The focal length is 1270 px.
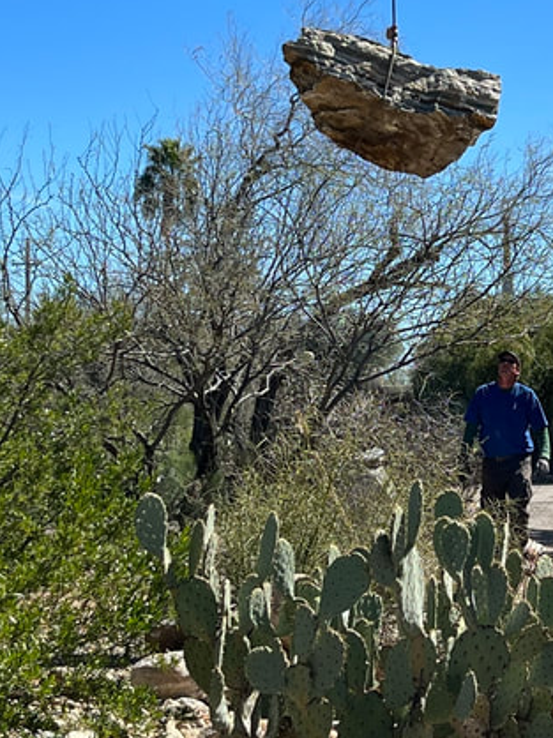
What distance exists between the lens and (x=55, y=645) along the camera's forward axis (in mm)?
4047

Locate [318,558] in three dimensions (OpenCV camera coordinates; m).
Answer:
(0.25, 1.11, 7.54)

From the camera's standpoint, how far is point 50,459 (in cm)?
463

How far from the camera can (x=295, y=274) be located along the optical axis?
1092 cm

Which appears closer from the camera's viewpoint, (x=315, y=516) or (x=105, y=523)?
(x=105, y=523)

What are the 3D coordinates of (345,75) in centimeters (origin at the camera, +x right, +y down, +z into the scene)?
(26, -113, 484)

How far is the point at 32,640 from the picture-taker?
388cm

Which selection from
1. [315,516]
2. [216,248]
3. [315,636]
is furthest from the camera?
[216,248]

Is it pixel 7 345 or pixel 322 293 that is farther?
pixel 322 293

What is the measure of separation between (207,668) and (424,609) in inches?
30.3

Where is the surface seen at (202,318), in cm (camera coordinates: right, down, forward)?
(-60, -41, 1043)

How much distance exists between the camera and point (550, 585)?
13.9 feet

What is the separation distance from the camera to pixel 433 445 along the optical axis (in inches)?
454

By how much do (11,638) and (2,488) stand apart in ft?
2.54

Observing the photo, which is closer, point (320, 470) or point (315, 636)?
point (315, 636)

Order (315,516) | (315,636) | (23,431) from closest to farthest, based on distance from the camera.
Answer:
(315,636) < (23,431) < (315,516)

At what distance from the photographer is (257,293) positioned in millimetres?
10647

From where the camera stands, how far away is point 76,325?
5.55m

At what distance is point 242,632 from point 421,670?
0.64 metres

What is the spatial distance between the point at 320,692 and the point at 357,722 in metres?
0.15

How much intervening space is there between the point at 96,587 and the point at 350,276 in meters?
7.29

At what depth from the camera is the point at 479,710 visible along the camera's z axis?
413 centimetres

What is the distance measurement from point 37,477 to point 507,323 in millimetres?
8063
